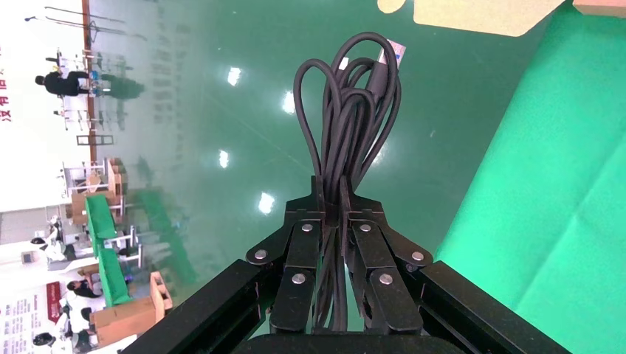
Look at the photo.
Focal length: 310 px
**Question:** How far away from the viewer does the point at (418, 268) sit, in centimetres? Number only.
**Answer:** 10

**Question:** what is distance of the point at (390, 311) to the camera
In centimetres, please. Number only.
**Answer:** 8

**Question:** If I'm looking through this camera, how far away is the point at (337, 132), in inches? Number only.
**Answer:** 6

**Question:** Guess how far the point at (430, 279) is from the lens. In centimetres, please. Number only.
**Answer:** 10

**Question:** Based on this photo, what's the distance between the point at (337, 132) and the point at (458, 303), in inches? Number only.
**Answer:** 3

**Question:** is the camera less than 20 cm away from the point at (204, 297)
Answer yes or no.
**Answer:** Yes

